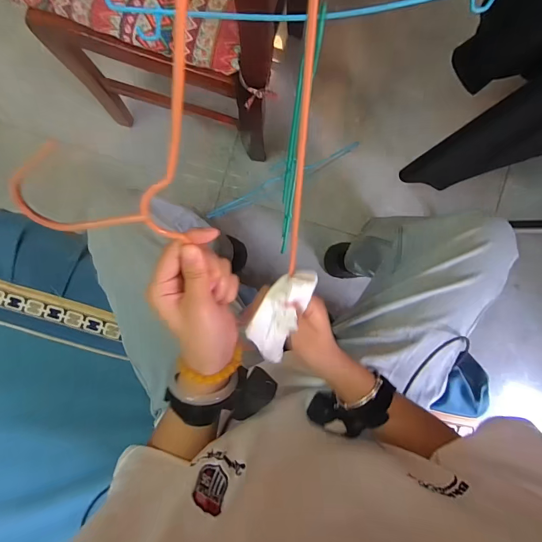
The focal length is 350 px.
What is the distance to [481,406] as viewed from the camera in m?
0.588

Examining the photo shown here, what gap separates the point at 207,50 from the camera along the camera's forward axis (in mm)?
566

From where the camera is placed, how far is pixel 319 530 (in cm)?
29.3

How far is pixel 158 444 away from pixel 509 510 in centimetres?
31.5

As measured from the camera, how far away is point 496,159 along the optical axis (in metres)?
0.704

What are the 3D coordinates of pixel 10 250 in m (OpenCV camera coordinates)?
(-0.425, -0.034, 0.578)

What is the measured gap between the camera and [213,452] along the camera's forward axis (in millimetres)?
319

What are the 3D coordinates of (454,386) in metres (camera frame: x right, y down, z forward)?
(0.312, 0.196, 0.600)

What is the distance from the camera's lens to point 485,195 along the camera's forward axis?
107.2cm

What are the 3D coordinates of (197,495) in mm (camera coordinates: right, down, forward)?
(-59, 179, 282)

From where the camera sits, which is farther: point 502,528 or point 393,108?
point 393,108

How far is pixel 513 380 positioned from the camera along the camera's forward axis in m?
1.078

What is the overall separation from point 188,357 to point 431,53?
4.081 ft

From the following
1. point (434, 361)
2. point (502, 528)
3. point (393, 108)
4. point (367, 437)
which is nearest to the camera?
point (502, 528)

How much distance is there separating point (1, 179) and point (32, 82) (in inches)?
15.73

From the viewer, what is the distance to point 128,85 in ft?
2.741

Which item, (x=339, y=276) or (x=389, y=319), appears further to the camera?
(x=339, y=276)

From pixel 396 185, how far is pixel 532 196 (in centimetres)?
41.2

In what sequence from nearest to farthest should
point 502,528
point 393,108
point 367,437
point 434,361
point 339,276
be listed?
point 502,528, point 367,437, point 434,361, point 339,276, point 393,108

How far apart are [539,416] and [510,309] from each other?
0.352 meters

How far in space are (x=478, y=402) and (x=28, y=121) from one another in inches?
53.16

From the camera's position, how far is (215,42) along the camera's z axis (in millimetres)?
556
